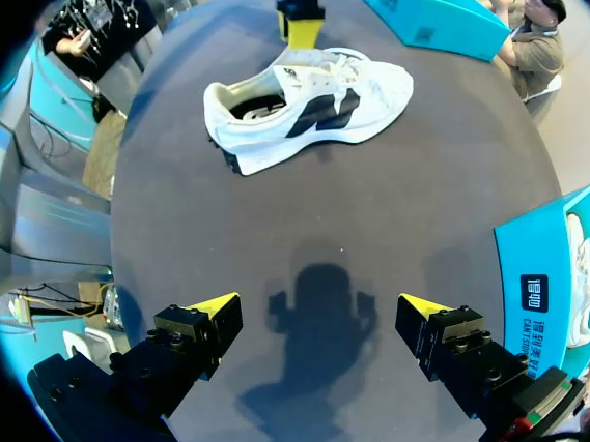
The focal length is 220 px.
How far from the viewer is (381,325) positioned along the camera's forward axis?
23.3cm

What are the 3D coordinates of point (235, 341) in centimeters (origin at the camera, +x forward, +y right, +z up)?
(25.0, -8.2, -15.8)

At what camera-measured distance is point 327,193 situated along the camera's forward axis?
0.886ft

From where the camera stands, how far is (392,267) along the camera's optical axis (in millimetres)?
244

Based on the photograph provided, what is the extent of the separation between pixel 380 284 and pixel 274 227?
148 mm

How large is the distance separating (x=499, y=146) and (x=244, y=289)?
488 mm

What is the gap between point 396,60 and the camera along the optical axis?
301 mm

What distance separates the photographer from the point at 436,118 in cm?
27.1

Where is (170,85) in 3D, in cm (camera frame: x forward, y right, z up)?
(35.3, -28.3, 29.1)

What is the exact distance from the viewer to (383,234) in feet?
0.829

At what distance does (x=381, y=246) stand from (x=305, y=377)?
19.8 centimetres

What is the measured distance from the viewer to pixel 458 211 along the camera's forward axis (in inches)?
9.59

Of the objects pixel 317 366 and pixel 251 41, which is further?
pixel 251 41

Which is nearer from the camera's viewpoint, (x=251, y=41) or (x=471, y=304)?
(x=471, y=304)

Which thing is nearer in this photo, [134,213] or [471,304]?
[471,304]

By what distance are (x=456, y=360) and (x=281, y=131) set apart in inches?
9.39

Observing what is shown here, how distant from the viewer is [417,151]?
26.6 centimetres

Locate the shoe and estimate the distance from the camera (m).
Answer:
(314, 110), 0.215 m
